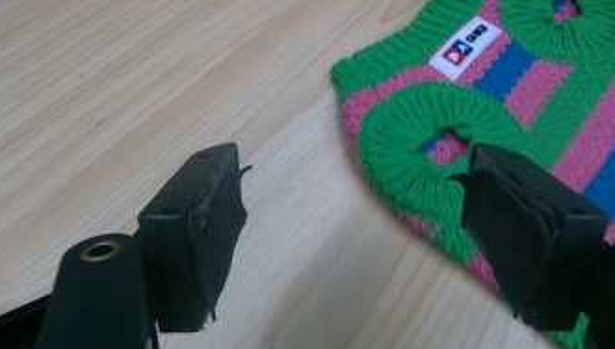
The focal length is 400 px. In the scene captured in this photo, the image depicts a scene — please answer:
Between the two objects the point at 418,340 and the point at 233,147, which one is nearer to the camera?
the point at 233,147

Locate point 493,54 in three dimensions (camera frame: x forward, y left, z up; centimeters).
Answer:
(17.5, -8.3, 5.3)

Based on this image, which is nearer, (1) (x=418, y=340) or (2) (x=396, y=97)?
(1) (x=418, y=340)

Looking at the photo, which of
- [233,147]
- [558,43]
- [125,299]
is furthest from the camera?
[558,43]

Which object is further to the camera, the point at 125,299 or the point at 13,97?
the point at 13,97

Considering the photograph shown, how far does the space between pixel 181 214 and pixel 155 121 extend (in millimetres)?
115

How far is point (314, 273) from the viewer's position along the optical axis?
0.465 ft

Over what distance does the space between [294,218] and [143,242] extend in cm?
8.1

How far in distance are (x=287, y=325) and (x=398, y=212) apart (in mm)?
57

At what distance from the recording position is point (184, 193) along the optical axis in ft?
0.27

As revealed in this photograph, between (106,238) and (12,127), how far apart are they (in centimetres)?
14.0

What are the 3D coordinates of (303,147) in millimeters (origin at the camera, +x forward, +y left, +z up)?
(166, 1, 11)

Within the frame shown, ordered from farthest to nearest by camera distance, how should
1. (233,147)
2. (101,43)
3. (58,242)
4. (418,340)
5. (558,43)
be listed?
(101,43) → (558,43) → (58,242) → (418,340) → (233,147)

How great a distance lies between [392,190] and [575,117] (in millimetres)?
85

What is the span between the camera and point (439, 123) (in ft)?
0.53

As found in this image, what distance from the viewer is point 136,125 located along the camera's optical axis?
0.579ft

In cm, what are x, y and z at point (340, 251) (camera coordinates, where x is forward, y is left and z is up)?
(14.5, -1.2, -2.8)

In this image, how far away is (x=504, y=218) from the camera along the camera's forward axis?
0.09m

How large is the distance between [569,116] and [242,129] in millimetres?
136

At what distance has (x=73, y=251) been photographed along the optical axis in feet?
0.24

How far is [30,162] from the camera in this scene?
0.558 ft

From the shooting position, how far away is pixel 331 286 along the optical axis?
140mm

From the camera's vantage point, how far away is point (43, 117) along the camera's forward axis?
0.18 m
